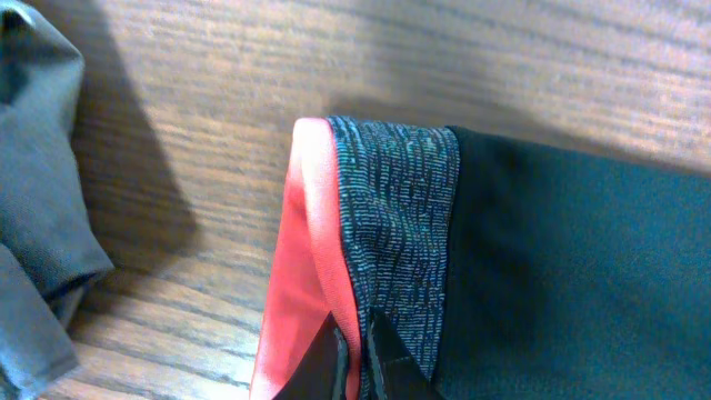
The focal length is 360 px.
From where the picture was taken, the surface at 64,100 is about 130mm away.
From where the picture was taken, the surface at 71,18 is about 154mm away.
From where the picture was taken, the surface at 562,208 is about 128mm away.
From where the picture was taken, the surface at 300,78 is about 147mm away.
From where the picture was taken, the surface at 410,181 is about 115mm away.
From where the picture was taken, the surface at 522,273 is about 125mm away.
